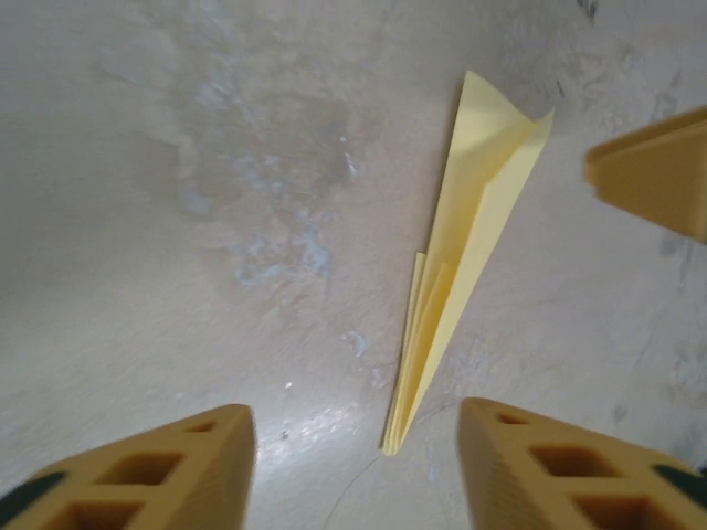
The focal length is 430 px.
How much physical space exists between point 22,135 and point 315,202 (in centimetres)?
9.9

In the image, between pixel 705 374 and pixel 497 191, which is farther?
pixel 705 374

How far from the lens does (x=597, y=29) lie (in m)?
0.310

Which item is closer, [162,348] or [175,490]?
[175,490]

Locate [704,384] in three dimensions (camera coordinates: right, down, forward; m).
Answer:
(0.376, 0.130, 0.451)

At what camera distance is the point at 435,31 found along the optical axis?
0.713ft

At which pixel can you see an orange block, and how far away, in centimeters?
[657, 177], 13.6 centimeters

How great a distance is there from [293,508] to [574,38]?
333 mm

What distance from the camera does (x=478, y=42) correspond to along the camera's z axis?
23.6 cm

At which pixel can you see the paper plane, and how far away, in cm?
[464,254], 23.0 cm

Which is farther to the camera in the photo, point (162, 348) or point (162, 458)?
point (162, 348)

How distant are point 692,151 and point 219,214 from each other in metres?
0.153

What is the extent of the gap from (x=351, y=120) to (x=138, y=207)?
96 millimetres

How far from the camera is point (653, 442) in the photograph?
1.250 ft

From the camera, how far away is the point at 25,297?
0.125 metres

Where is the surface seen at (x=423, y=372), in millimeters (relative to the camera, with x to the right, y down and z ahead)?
(37, 55, 216)

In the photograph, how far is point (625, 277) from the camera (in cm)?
34.3

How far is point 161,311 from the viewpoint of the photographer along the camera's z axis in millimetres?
146

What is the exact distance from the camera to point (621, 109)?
334 mm
